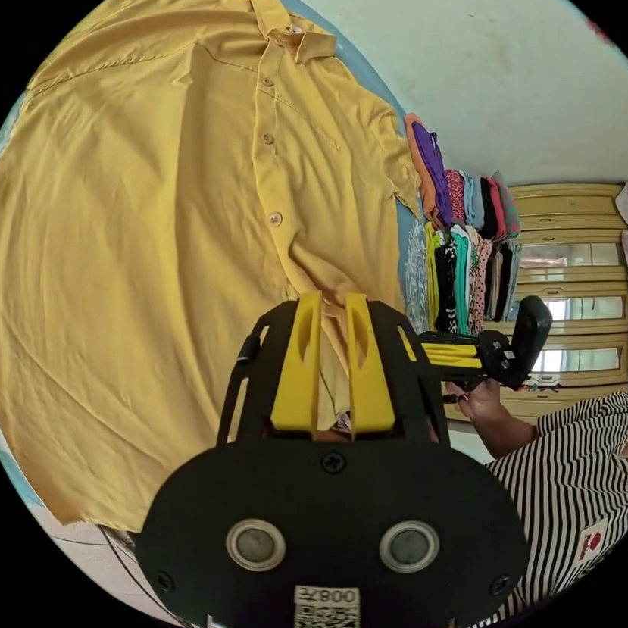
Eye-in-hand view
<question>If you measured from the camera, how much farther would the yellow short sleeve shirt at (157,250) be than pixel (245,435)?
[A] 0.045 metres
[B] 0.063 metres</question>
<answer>[B]</answer>
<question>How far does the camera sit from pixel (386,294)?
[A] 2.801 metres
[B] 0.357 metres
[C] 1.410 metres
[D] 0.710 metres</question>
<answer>[B]</answer>
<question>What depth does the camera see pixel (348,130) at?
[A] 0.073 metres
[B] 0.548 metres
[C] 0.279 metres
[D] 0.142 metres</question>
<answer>[C]</answer>
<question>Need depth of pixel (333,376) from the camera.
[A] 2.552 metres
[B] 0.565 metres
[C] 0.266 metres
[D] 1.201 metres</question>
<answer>[C]</answer>
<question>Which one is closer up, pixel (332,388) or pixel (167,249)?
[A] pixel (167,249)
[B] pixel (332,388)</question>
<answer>[A]</answer>
